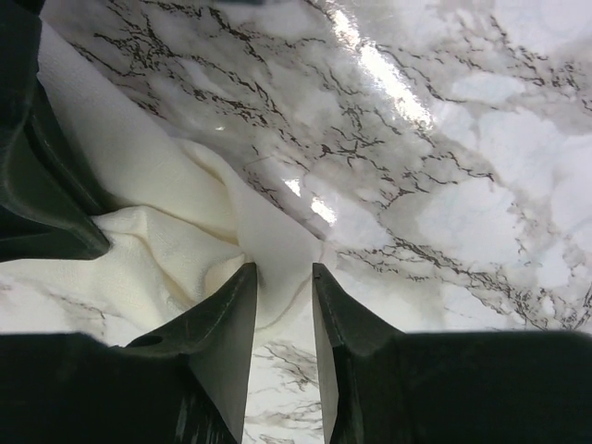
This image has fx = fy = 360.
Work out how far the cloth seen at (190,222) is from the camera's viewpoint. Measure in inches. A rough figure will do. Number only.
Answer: 6
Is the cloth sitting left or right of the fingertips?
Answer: left
